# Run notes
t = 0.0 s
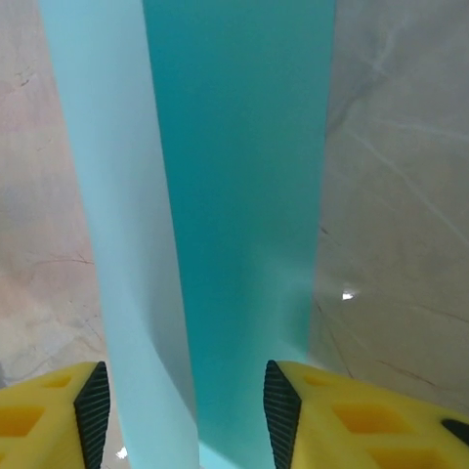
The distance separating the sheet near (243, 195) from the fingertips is 48 millimetres.
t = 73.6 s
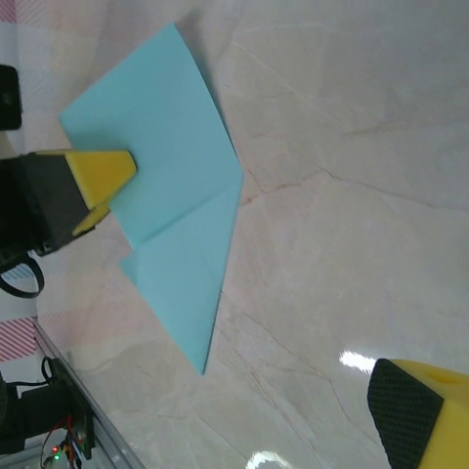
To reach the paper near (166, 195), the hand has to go left.
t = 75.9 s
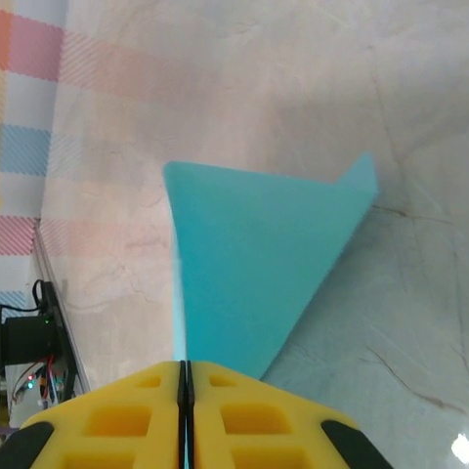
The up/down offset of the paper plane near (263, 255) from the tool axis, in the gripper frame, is 8 millimetres up.
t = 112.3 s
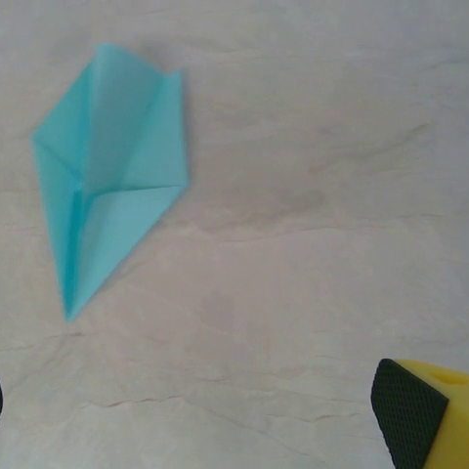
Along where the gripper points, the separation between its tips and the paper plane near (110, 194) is 195 millimetres.
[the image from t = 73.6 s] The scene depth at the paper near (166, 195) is 234 millimetres.
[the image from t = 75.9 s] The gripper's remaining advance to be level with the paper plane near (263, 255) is 48 millimetres.
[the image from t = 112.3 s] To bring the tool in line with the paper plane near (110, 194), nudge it left.
